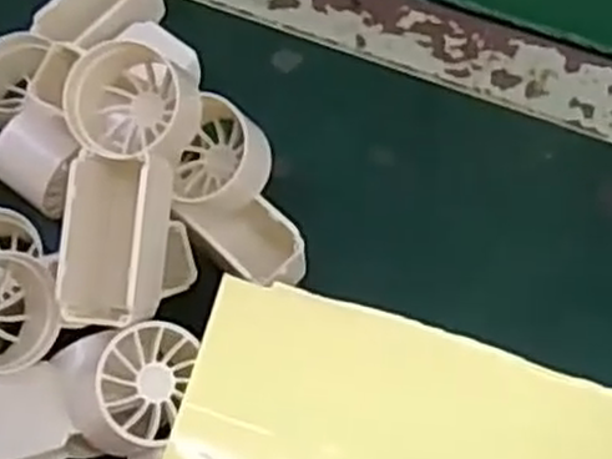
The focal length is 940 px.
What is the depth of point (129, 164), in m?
0.307
